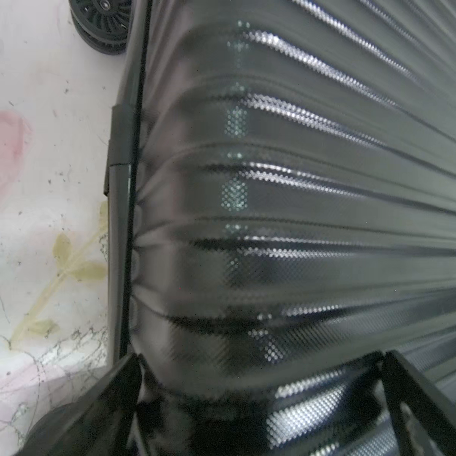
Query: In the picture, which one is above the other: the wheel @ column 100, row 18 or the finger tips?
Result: the wheel @ column 100, row 18
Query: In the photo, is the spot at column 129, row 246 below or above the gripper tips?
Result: above
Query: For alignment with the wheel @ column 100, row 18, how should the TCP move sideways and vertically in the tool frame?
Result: left: 5.8 in, up: 5.5 in
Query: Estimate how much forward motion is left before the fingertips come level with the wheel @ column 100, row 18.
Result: 8.8 in
